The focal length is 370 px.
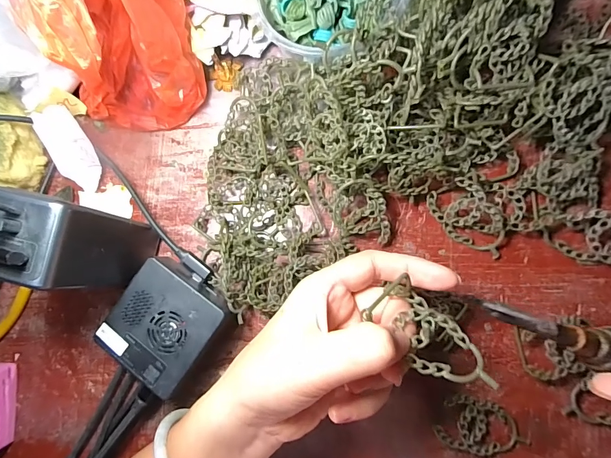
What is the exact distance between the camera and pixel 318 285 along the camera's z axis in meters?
0.212

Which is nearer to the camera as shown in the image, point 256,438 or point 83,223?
point 256,438

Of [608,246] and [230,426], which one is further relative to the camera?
[608,246]

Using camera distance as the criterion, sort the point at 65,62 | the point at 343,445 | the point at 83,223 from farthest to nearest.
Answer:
the point at 343,445 → the point at 83,223 → the point at 65,62

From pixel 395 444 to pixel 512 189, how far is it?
21.0 cm

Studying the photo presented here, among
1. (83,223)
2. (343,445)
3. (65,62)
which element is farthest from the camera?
(343,445)

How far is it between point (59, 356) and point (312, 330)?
0.252 metres

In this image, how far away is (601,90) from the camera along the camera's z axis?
0.850 ft

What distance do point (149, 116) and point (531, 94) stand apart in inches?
11.08

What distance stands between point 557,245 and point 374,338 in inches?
7.96

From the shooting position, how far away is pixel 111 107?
307 millimetres

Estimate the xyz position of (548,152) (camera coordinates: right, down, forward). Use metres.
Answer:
(0.171, -0.055, 0.292)

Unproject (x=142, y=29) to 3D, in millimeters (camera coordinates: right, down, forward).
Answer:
(-106, -128, 224)

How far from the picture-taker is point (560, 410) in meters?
0.288

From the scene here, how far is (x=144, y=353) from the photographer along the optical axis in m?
0.247

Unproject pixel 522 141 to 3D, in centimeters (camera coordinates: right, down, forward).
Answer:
(16.3, -6.7, 31.0)

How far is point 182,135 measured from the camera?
31.7 centimetres

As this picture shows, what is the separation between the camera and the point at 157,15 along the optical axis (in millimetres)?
226

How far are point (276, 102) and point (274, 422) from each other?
0.226m

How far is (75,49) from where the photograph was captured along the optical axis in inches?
7.27

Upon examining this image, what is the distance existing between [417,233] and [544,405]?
0.496 ft

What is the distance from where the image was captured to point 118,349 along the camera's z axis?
0.814ft

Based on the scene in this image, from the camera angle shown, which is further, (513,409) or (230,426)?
(513,409)
